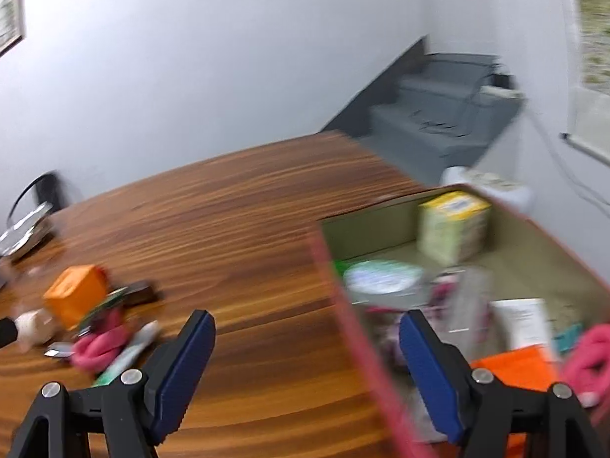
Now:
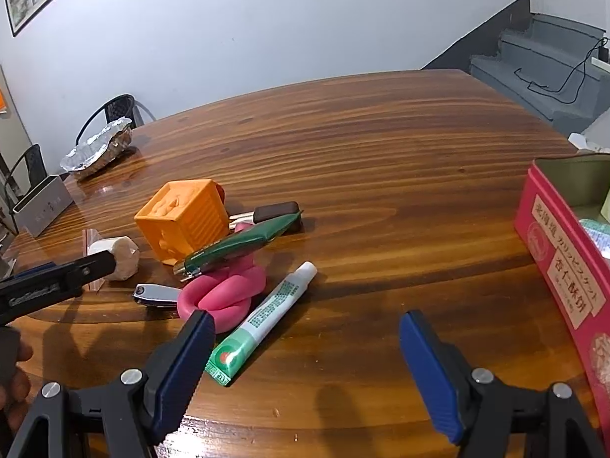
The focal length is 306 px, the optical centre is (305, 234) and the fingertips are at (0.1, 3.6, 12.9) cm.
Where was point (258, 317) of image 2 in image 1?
[118, 360]
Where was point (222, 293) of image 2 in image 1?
[95, 345]
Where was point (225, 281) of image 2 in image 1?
[97, 337]
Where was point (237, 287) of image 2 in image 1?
[104, 340]
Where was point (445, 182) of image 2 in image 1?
[269, 249]
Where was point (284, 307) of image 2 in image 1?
[135, 353]
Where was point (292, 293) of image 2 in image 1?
[141, 343]
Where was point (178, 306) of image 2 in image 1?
[73, 357]
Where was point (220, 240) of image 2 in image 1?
[91, 310]
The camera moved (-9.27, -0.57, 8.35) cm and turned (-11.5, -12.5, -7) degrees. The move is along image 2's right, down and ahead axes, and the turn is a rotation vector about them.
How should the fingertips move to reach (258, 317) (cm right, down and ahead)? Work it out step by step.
Match in image 1: (118, 360)
Lens distortion: too large to triangulate
Depth by eye ≈ 18.1 cm
Right of the camera ≈ -2.9 cm
Down from the camera ≈ 5.1 cm
Offset = (right, down, depth) - fingertips = (-2.9, 5.1, 18.1) - (0.1, 3.6, 12.9) = (-3.0, 1.5, 5.2) cm
If I closed now, would that point be between the fingertips? no
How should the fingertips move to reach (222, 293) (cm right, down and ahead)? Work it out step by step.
Match in image 1: (95, 345)
Lens distortion: too large to triangulate
Depth by eye ≈ 18.4 cm
Right of the camera ≈ -5.2 cm
Down from the camera ≈ 3.7 cm
Offset = (right, down, depth) - fingertips = (-5.2, 3.7, 18.4) - (0.1, 3.6, 12.9) = (-5.3, 0.1, 5.5) cm
If I closed now, would that point be between the fingertips? no
